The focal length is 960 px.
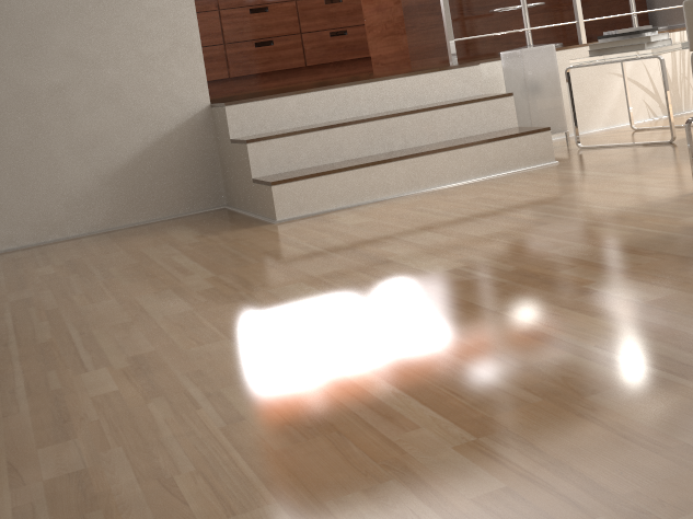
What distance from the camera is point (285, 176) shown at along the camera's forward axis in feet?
11.8

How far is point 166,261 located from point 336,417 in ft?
5.56

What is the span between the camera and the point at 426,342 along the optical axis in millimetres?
1810

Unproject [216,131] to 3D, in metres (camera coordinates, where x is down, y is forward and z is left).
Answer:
(-0.55, 4.12, 0.56)

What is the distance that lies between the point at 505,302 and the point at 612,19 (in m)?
4.87

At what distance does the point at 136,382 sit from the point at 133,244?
5.77 ft

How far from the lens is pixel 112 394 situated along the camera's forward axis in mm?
1814

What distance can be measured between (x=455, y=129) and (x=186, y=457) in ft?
9.04

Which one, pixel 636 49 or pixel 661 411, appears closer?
pixel 661 411

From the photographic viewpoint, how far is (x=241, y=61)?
7132mm

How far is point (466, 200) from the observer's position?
332 cm

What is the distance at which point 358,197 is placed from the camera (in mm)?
3613

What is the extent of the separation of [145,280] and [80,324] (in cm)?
44

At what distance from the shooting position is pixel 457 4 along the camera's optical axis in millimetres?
5870

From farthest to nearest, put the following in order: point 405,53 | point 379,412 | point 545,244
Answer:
point 405,53
point 545,244
point 379,412

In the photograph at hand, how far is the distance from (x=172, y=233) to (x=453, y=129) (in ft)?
4.05

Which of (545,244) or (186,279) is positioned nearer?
(545,244)

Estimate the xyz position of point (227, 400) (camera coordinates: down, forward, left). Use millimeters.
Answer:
(229, 1678, 199)

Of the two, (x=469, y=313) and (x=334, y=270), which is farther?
(x=334, y=270)

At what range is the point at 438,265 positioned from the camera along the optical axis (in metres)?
2.41

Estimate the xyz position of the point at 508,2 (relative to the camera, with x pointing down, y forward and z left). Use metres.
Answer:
(-1.64, 6.00, -1.05)

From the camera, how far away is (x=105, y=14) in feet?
12.8

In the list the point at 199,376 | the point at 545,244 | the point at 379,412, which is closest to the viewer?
the point at 379,412
